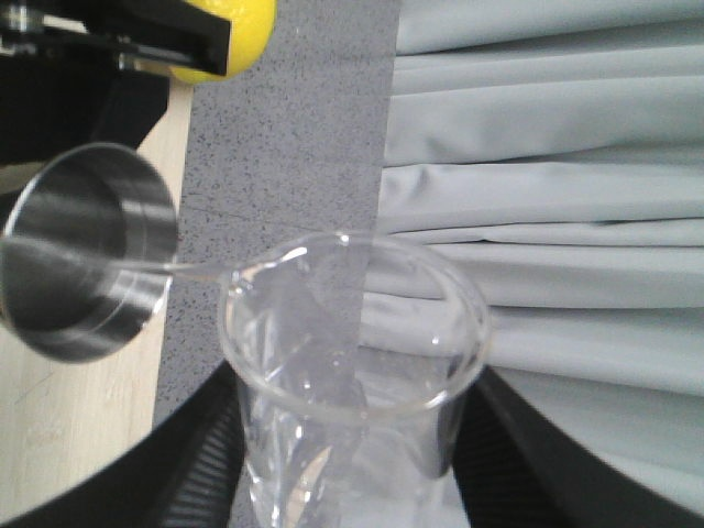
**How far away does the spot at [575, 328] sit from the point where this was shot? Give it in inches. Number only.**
20.8

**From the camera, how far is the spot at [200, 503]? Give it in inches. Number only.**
3.2

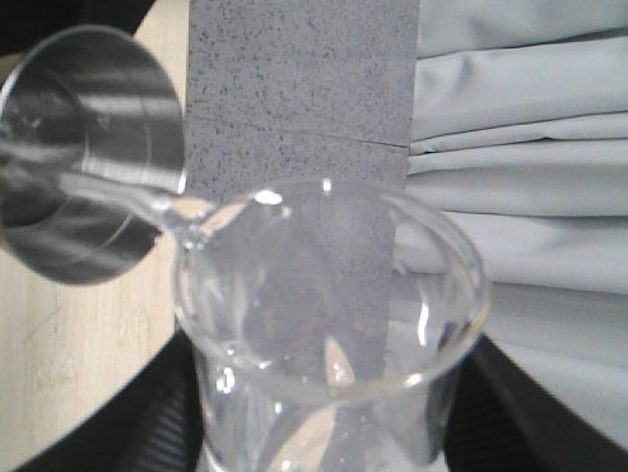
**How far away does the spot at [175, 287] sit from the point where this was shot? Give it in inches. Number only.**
4.3

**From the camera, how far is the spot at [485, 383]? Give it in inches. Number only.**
3.7

